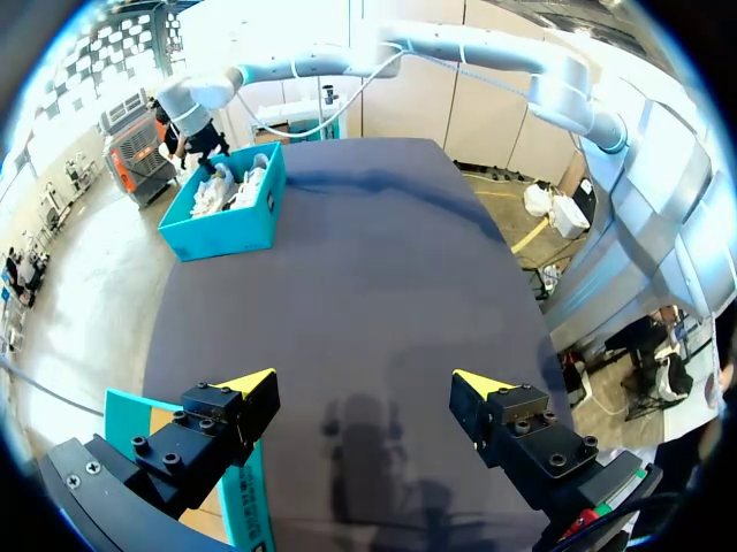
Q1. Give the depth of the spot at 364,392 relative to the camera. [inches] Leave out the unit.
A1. 15.6

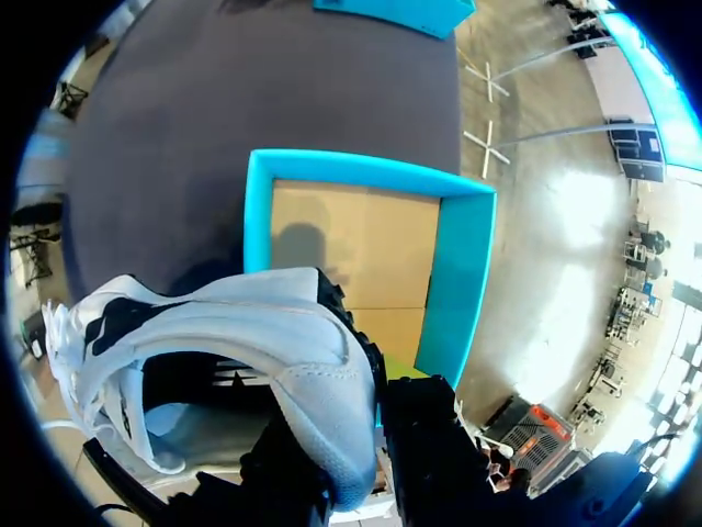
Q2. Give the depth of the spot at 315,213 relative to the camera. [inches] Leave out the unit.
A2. 13.5

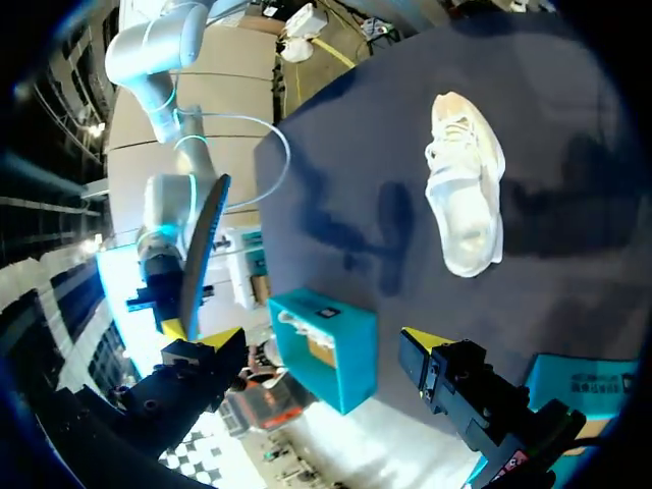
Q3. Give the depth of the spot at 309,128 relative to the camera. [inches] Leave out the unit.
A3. 23.2

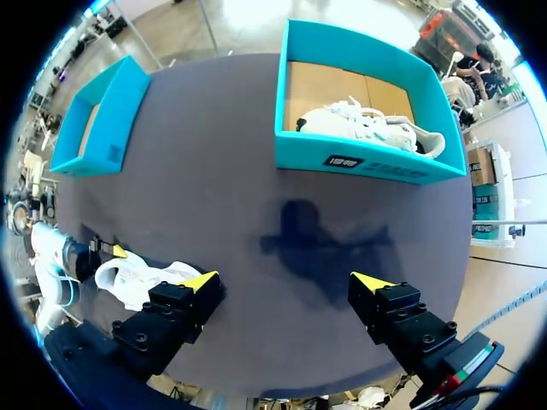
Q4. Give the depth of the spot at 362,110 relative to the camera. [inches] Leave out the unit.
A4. 9.7

